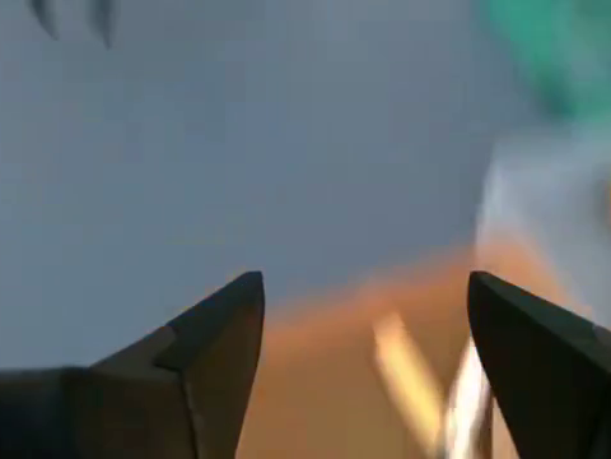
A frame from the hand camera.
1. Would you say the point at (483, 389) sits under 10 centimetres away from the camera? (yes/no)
no
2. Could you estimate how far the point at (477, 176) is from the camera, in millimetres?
I'd estimate 301 millimetres.
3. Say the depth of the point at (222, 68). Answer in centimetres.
The camera is 37.2 centimetres from the point at (222, 68).
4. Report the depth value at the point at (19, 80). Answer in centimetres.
Close to 38.6 centimetres.
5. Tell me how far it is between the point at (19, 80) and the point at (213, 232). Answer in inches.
Straight line: 9.9 inches.
